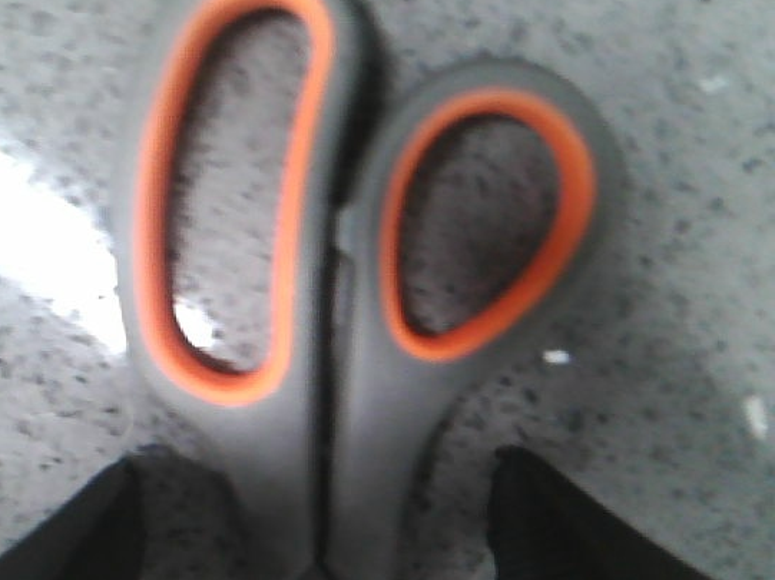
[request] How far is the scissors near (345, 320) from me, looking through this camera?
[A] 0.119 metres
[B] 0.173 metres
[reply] [A] 0.119 metres
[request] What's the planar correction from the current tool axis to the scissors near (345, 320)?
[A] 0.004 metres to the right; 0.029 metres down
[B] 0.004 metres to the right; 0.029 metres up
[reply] [B] 0.004 metres to the right; 0.029 metres up
